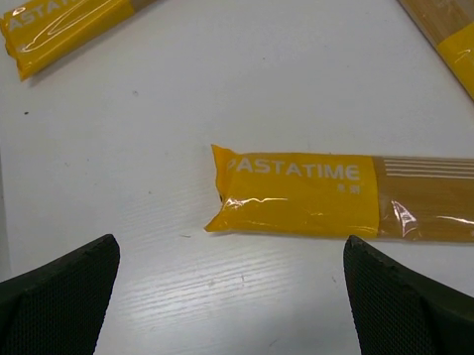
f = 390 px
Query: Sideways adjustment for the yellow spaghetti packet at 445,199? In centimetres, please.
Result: Estimate: 18.6 centimetres to the right.
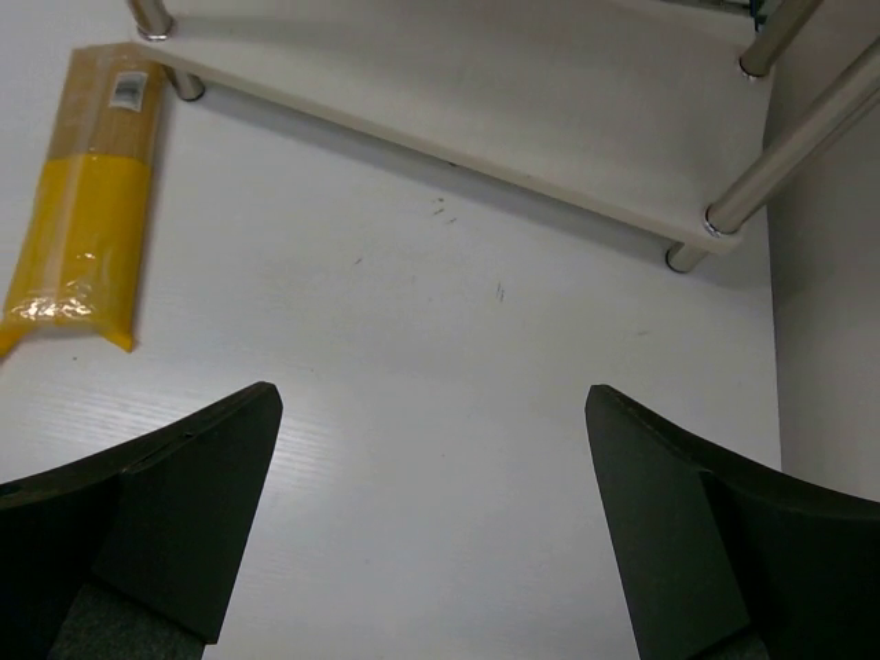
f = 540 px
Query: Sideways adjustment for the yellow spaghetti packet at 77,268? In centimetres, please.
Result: Estimate: 27.2 centimetres to the left.
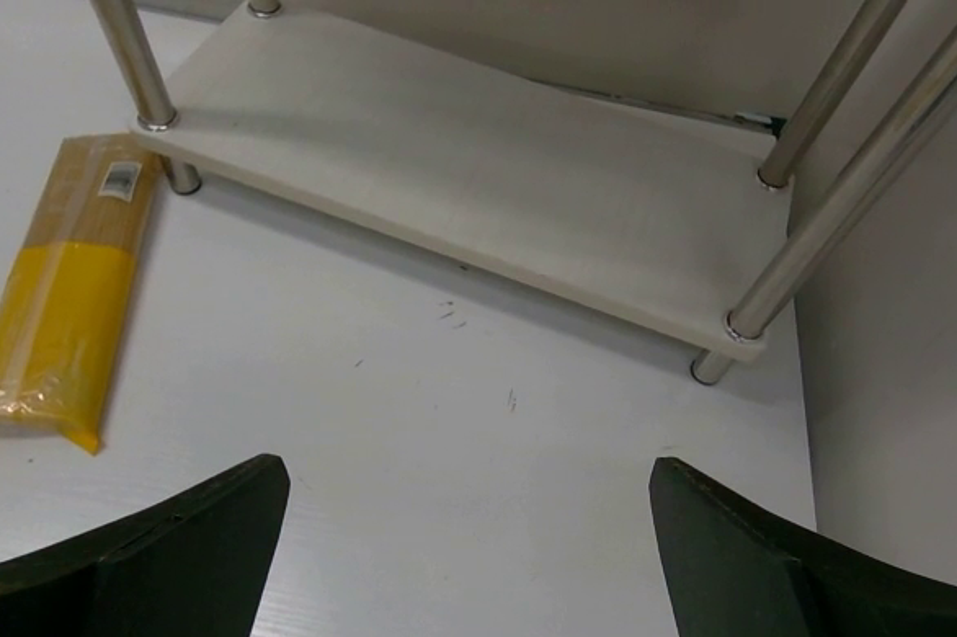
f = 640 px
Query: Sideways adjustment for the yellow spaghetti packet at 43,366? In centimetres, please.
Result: Estimate: 29.4 centimetres to the left.
